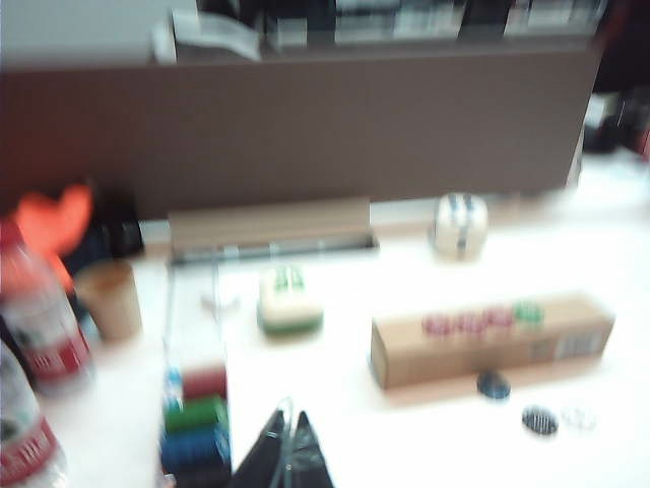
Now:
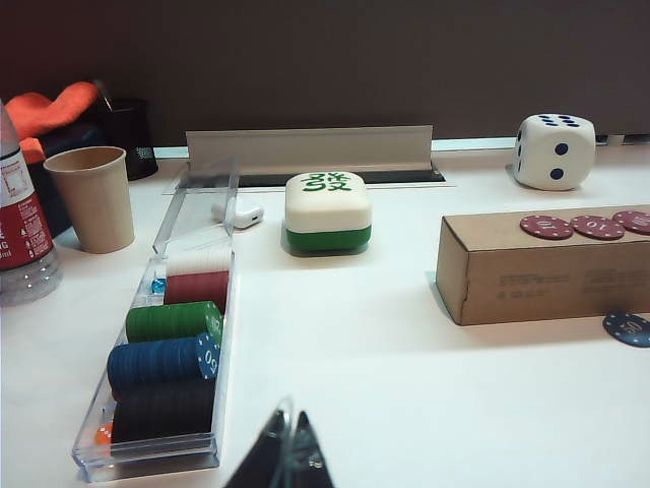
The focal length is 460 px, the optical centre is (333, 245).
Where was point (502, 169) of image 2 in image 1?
[424, 232]
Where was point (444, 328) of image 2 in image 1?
[374, 394]
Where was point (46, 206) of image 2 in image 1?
hidden
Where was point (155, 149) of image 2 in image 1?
[141, 225]
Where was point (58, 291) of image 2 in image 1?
[97, 382]
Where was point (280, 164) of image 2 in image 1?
[248, 235]
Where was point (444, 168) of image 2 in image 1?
[380, 232]
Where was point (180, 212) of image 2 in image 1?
[174, 298]
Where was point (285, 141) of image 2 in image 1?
[252, 218]
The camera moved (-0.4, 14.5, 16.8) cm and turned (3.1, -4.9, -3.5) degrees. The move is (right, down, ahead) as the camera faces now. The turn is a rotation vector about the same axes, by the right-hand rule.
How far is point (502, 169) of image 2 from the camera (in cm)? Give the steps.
Same point in image 1: (424, 232)
Lens distortion: small
With the camera's turn undone = (424, 232) rotated by (-3.1, 4.9, 3.5) degrees = (466, 264)
Shift in y = 264 - 169 = 95 px
Pixels from centre = 264 - 245 = 19 px
Depth = (focal length * move down - pixels from centre * move ahead) / shift = (460 * 14.5 - 19 * 16.8) / 95 = (6670 - 319.2) / 95 = 6350.8 / 95 = 66.9 cm
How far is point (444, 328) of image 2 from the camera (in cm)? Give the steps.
Same point in image 1: (374, 394)
Lens distortion: small
With the camera's turn undone = (374, 394) rotated by (-3.1, 4.9, 3.5) degrees = (405, 427)
Shift in y = 427 - 328 = 99 px
Pixels from centre = 427 - 245 = 182 px
Depth = (focal length * move down - pixels from centre * move ahead) / shift = (460 * 14.5 - 182 * 16.8) / 99 = (6670 - 3057.6) / 99 = 3612.4 / 99 = 36.5 cm
